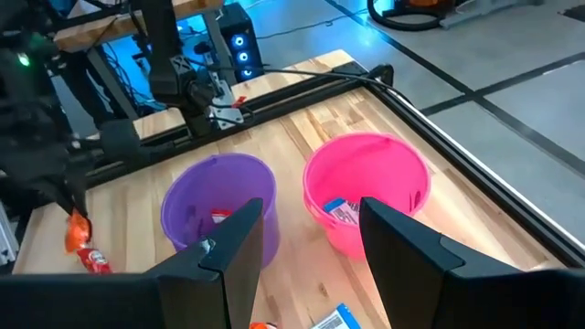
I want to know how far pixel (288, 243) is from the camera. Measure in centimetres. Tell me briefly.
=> It's about 43.4 cm away.
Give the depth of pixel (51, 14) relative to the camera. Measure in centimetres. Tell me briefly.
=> I'd say 134.2 cm.
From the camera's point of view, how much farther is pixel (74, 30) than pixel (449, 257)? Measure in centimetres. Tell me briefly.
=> Roughly 123.3 cm farther from the camera.
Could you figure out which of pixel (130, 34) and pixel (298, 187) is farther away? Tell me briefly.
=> Pixel (130, 34) is more distant.
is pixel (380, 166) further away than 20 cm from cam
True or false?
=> True
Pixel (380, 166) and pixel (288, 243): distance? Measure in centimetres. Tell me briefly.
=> Straight line: 17.3 cm.
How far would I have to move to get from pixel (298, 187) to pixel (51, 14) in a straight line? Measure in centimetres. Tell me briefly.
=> It comes to 156.2 cm.
